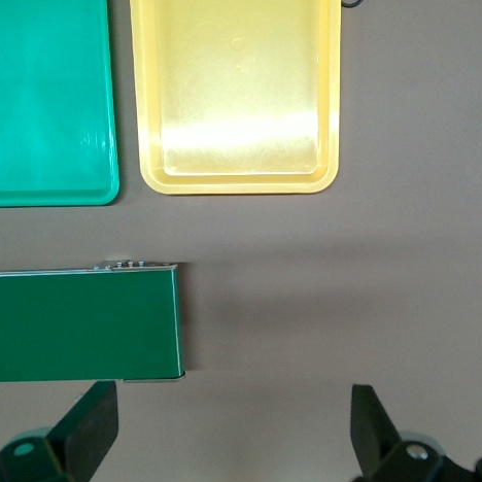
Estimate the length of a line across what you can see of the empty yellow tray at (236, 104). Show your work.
True size ≈ 26.3 cm
Edges: (136, 97), (339, 97)
Size in pixels = 339 - 136 = 203 px
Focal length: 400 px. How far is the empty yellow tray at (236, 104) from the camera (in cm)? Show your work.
Distance from the camera = focal length · true size / size in pixels = 400 · 26.3 / 203 = 51.8 cm
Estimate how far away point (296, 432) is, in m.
0.623
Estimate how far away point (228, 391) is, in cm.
61.3
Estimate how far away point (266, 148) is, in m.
0.551
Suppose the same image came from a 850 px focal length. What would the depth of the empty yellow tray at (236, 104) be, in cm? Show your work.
Distance from the camera = focal length · true size / size in pixels = 850 · 26.3 / 203 = 110.1 cm
